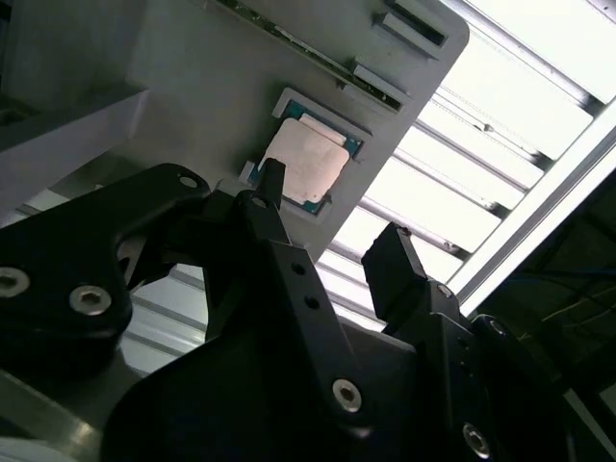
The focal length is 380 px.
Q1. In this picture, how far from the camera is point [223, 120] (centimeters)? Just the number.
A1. 22.4

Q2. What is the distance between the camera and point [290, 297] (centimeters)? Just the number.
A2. 7.6

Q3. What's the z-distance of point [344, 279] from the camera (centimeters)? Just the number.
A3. 28.7

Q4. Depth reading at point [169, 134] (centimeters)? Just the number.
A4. 22.8

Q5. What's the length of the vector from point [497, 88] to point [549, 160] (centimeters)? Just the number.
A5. 6.2

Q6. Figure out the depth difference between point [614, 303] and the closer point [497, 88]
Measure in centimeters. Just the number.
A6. 108.9

